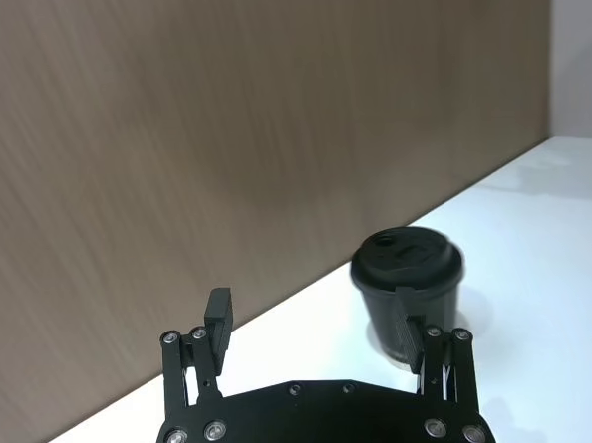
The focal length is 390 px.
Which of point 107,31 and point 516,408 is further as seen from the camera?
point 107,31

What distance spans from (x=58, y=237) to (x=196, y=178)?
12.9cm

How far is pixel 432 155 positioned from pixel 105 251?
0.441 meters

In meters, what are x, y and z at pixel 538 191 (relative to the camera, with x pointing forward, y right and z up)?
(0.560, 0.351, 0.043)

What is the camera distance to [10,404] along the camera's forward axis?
34.2 centimetres

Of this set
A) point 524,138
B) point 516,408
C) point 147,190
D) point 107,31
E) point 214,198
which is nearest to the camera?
point 516,408

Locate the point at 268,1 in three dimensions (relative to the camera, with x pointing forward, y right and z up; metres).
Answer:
(0.379, -0.027, 0.215)

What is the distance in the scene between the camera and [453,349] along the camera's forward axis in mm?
150

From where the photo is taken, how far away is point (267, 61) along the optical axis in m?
0.394

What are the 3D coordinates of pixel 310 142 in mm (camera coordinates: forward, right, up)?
(445, 17, 89)

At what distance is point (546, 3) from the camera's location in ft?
2.044

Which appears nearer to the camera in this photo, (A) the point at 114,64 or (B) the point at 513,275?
(A) the point at 114,64

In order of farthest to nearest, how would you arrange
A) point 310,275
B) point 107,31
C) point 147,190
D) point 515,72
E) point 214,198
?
point 515,72 → point 310,275 → point 214,198 → point 147,190 → point 107,31

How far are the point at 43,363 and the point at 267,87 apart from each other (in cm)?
33.3

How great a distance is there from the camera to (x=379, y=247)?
1.061 ft

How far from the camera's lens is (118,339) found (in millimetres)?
380

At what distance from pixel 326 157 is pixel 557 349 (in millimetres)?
293

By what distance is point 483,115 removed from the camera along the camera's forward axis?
0.607m

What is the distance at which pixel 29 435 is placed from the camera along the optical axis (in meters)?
0.357

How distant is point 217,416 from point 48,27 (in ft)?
1.023

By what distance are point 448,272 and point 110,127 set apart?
0.299 meters

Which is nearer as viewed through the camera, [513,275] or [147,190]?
[147,190]

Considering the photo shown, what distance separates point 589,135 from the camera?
68.1 cm
